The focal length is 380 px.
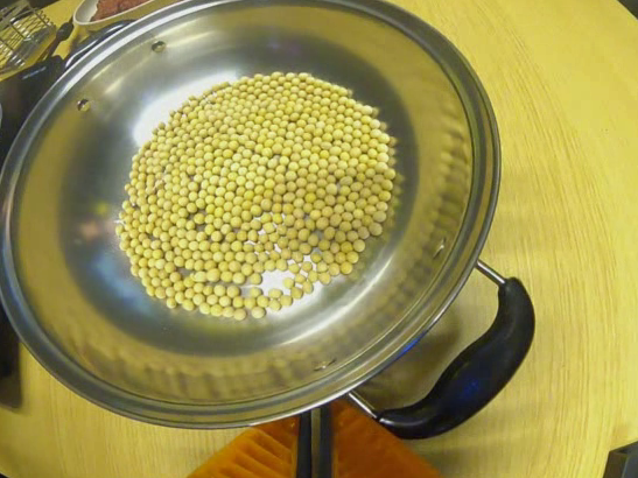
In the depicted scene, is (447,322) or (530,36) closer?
(447,322)

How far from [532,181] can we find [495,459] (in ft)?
0.58

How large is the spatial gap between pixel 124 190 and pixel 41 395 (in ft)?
0.57

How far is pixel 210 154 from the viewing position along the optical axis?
0.19 metres

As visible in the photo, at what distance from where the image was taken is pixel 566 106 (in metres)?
0.21

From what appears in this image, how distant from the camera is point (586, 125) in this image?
0.20 m

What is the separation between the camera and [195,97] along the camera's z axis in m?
0.21

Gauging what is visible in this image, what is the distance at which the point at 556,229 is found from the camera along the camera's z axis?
0.600 ft

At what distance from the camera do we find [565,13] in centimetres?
25.1

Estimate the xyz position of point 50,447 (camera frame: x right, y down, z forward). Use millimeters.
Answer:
(-187, 164, 170)

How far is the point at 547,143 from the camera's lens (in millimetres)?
203

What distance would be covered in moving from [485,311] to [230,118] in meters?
0.18

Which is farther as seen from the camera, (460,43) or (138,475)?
(460,43)

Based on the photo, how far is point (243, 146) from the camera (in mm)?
194

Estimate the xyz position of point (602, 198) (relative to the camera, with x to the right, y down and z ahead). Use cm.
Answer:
(17.9, -3.0, 18.5)

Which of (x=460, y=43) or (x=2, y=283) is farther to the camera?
(x=460, y=43)

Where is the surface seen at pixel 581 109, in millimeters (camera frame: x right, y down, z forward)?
(194, -110, 210)

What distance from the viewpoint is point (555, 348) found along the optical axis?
16.0 centimetres

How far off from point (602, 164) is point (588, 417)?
0.18m

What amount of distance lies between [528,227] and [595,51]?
239mm

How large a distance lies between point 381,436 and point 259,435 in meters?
0.04
